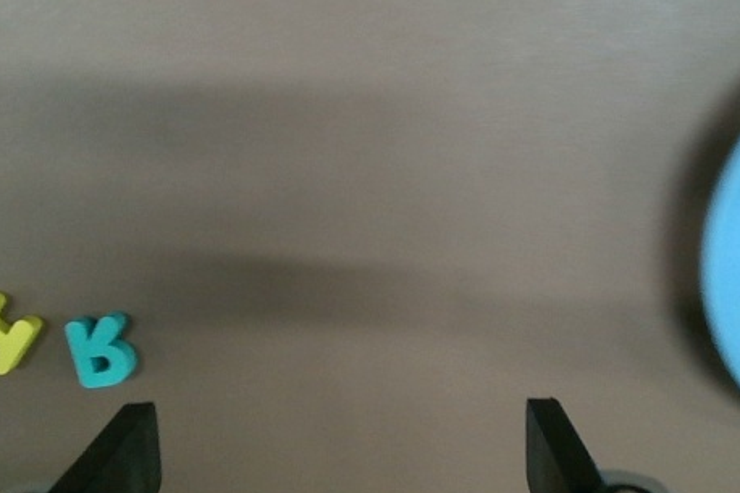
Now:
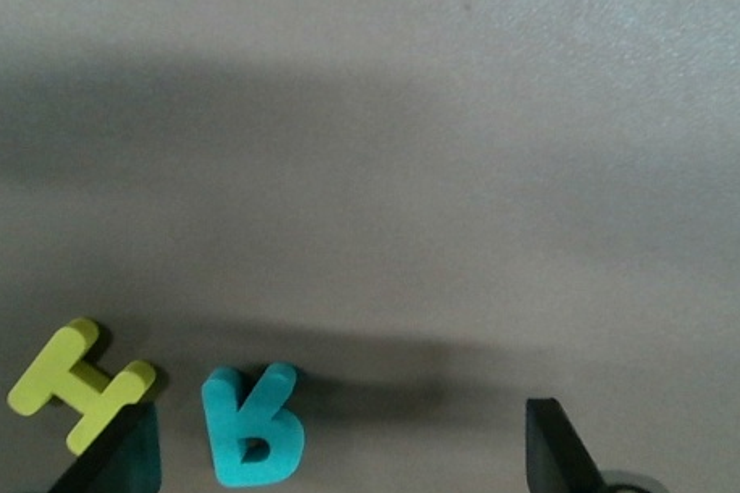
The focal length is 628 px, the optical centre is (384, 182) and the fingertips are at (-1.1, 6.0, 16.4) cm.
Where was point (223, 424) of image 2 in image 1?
[81, 349]
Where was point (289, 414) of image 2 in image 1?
[121, 342]
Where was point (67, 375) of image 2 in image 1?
out of view
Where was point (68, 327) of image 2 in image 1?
out of view
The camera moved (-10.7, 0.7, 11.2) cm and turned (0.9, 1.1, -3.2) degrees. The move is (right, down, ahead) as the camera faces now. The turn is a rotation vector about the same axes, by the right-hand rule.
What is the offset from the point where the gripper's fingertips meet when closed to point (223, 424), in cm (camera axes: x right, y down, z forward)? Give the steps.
Match in image 1: (81, 349)
Lens distortion: small
Without the rotation = (81, 349) rotated by (-0.9, -1.1, 3.2) degrees = (55, 343)
Shift in x = 55 - 223 = -168 px
Pixels from centre = 55 - 384 = -329 px
Depth = (focal length * move right - pixels from centre * move ahead) / shift = (628 * (-10.7) - (-329) * 11.2) / (-168) = (-6719.6 - (-3684.8)) / (-168) = -3034.8 / (-168) = 18.1 cm
Right of the camera = (x - centre x) * depth / focal length = (223 - 384) * 18.1 / 628 = -4.6 cm
Down from the camera = (y - centre y) * depth / focal length = (424 - 182) * 18.1 / 628 = 7.0 cm
Offset = (right, down, depth) - fingertips = (-4.6, 7.0, 18.1) - (-1.1, 6.0, 16.4) = (-3.5, 1.0, 1.7) cm
Is that point where the fingertips would close? no
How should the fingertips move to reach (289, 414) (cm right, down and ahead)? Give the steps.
Match in image 1: (121, 342)
Lens distortion: small
Without the rotation = (121, 342) rotated by (-0.9, -1.1, 3.2) degrees = (97, 338)
Shift in x = 97 - 289 = -192 px
Pixels from centre = 97 - 384 = -287 px
Depth = (focal length * move right - pixels from centre * move ahead) / shift = (628 * (-10.7) - (-287) * 11.2) / (-192) = (-6719.6 - (-3214.4)) / (-192) = -3505.2 / (-192) = 18.3 cm
Right of the camera = (x - centre x) * depth / focal length = (289 - 384) * 18.3 / 628 = -2.8 cm
Down from the camera = (y - centre y) * depth / focal length = (414 - 182) * 18.3 / 628 = 6.8 cm
Offset = (right, down, depth) - fingertips = (-2.8, 6.8, 18.3) - (-1.1, 6.0, 16.4) = (-1.7, 0.8, 1.9) cm
Is that point where the fingertips would close? no
